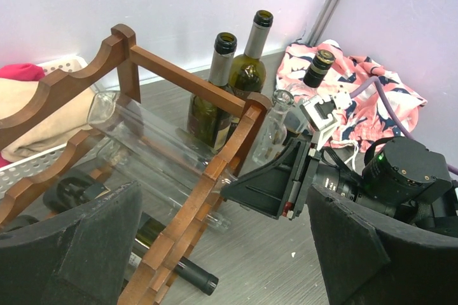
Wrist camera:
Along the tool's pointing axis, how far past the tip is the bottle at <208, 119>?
238mm
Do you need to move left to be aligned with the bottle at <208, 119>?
yep
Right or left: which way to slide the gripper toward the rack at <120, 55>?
left
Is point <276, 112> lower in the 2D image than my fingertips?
nope
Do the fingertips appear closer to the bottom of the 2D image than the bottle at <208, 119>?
yep
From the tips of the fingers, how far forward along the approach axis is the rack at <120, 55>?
258mm
